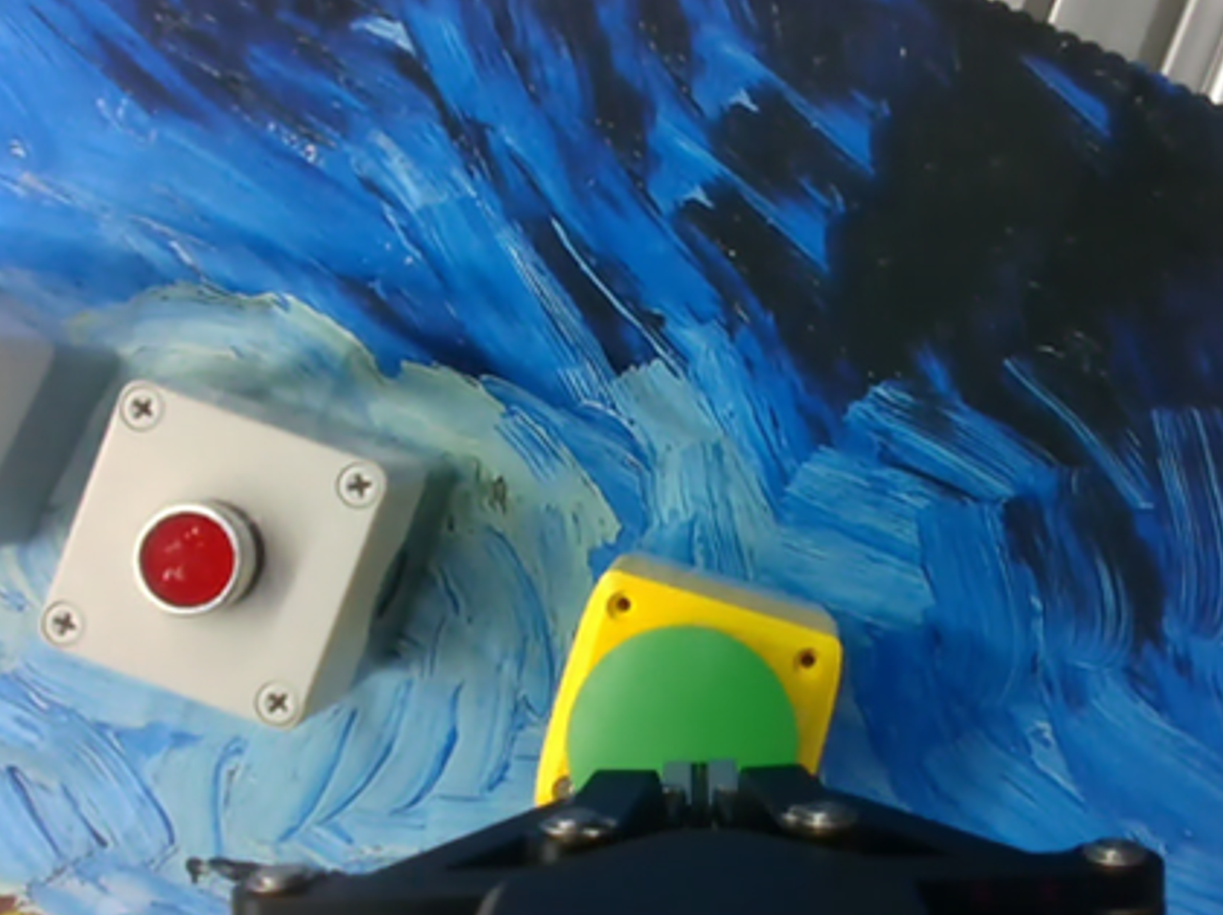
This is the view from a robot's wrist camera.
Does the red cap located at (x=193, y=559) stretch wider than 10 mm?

yep

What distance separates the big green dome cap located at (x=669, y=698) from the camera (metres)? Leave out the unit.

0.337

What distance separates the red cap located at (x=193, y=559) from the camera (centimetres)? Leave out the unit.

32.9

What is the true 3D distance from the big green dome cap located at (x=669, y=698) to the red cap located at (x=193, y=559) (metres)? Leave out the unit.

0.125

